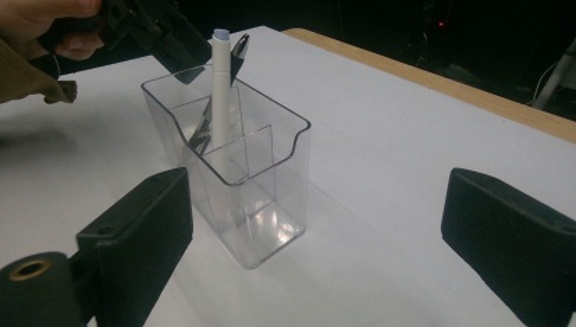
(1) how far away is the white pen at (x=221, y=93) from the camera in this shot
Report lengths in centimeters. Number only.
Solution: 21.1
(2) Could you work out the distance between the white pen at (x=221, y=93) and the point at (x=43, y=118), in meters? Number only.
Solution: 0.307
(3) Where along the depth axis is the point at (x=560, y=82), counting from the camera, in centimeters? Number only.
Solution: 132.5
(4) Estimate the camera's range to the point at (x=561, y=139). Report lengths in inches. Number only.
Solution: 13.1
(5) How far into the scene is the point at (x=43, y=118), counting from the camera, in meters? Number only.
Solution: 0.373
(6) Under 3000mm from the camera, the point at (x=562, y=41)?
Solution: yes
